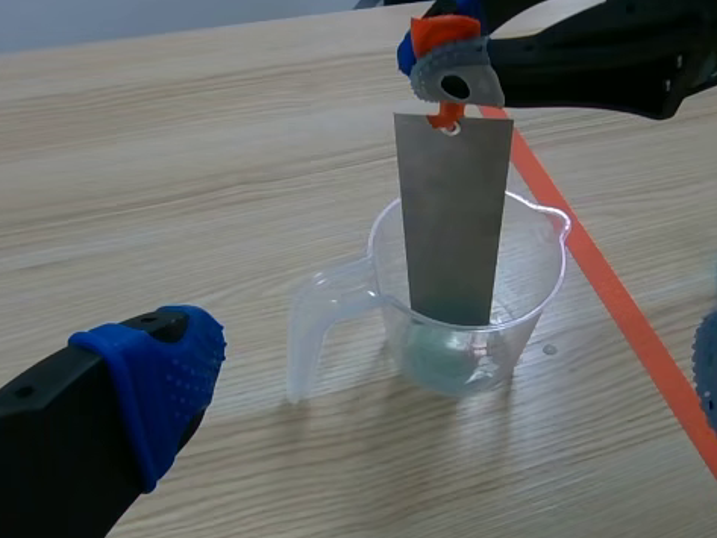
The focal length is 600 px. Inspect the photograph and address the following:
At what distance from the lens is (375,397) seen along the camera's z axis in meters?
0.326

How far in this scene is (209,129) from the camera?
0.477 m

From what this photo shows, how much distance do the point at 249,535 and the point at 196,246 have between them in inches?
7.56

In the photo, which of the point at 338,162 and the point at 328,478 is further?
the point at 338,162

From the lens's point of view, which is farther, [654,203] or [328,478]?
[654,203]

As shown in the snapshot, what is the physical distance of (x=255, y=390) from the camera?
0.332 meters

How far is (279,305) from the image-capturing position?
14.52 inches

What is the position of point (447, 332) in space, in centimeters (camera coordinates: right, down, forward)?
(4.0, 2.8, 26.1)

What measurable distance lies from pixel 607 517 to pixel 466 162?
0.193m

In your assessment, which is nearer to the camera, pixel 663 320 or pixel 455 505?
pixel 455 505

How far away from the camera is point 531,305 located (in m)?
0.314

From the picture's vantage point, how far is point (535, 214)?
0.290m

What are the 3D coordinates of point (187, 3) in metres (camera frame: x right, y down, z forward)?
(-0.286, -0.446, 1.057)

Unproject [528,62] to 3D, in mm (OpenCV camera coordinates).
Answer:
(48, -58, 168)

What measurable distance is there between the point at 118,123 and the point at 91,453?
0.447m

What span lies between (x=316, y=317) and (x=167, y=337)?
26.3 centimetres

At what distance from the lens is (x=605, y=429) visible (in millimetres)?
308

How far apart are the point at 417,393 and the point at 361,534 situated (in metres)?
0.081

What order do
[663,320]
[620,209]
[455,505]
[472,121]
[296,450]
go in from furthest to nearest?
[620,209]
[663,320]
[296,450]
[455,505]
[472,121]

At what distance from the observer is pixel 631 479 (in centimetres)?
29.0

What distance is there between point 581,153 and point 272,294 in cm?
26.2

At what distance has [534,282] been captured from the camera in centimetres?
30.7

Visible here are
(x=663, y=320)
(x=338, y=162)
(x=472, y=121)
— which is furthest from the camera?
(x=338, y=162)
